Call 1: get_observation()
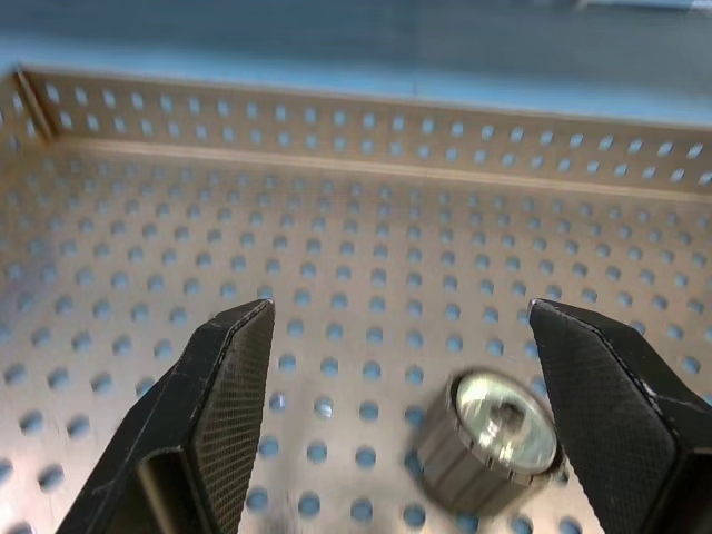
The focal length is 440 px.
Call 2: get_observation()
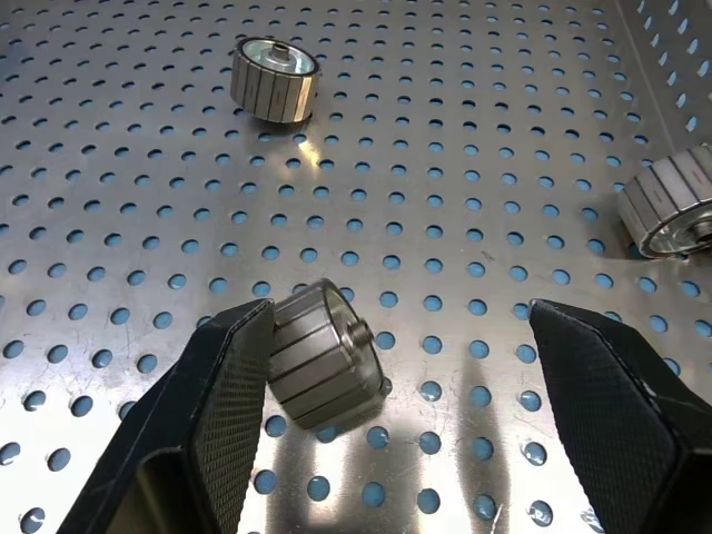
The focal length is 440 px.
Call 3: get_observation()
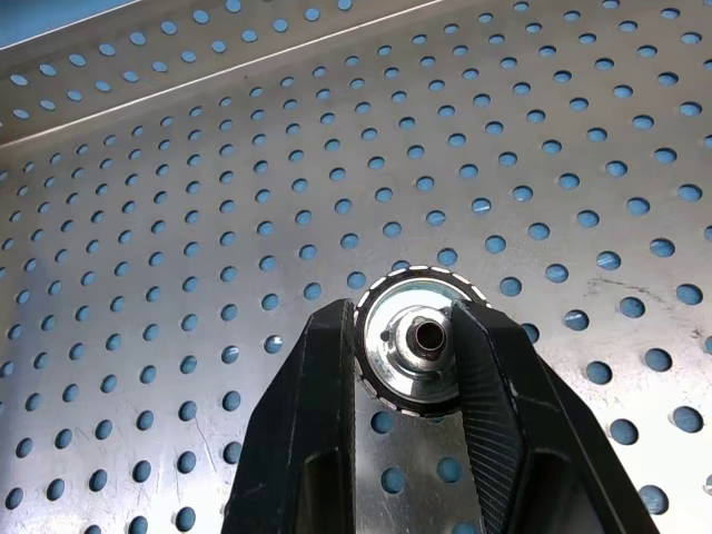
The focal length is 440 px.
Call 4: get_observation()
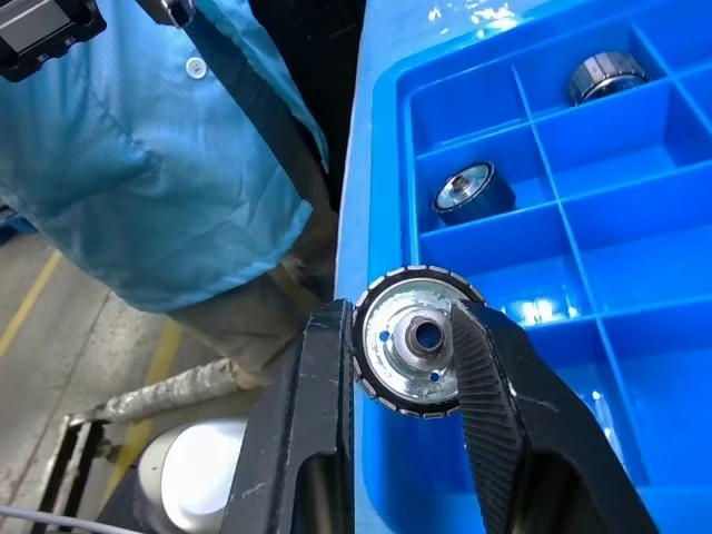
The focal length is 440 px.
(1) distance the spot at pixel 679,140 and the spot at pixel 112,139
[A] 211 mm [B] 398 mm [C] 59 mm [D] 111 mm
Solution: [B]
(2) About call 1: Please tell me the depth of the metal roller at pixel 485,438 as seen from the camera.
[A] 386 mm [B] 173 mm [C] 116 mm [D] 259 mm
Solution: [C]
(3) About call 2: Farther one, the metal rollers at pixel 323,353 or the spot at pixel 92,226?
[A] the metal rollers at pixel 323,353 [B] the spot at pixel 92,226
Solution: [B]
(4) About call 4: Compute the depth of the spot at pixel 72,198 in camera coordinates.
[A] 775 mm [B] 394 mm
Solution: [B]
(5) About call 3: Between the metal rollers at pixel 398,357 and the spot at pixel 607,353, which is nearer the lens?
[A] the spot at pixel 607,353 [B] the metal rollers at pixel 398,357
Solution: [B]
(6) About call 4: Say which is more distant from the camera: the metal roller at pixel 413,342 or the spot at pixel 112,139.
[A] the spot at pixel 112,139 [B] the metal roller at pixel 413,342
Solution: [A]
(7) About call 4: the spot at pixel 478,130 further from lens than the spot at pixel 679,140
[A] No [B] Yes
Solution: [B]
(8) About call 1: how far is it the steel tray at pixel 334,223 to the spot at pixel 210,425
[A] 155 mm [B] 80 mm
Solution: [A]
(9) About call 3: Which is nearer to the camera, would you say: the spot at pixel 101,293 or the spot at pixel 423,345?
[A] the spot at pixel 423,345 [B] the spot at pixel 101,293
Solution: [A]
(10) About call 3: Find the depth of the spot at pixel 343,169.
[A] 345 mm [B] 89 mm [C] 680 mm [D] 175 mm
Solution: [D]
